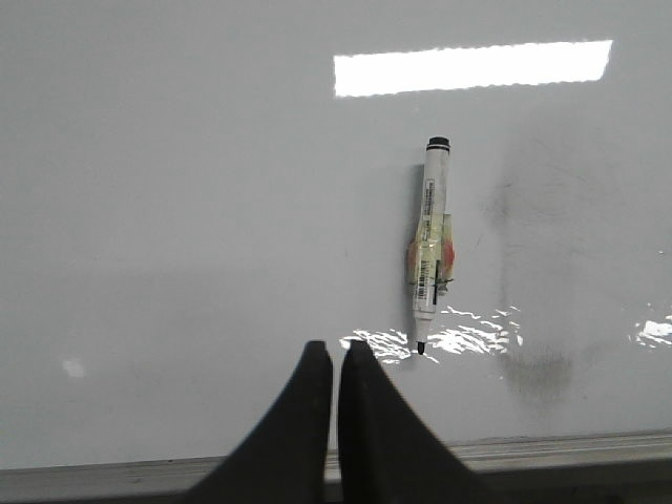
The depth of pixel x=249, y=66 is 14.2 inches.
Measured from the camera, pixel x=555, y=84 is 14.6 inches away.
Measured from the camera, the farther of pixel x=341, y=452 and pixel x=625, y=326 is pixel x=625, y=326.
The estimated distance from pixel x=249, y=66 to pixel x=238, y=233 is 4.6 inches.
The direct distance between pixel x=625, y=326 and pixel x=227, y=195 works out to 10.9 inches.
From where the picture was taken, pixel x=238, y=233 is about 13.5 inches away.
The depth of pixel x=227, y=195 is 13.6 inches.
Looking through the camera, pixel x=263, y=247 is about 13.4 inches away.
